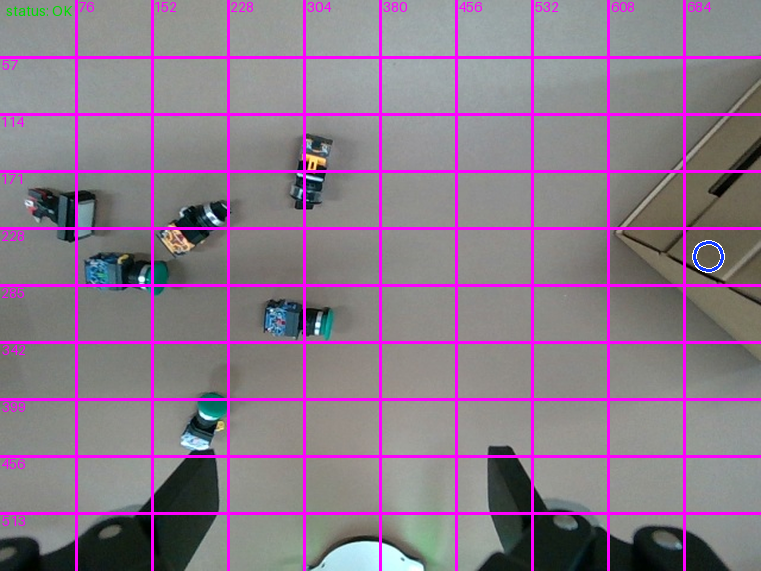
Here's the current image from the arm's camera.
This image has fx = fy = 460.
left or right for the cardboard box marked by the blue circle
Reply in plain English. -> Right, no doubt.
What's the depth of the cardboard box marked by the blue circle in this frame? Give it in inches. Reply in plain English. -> Around 16.2 in.
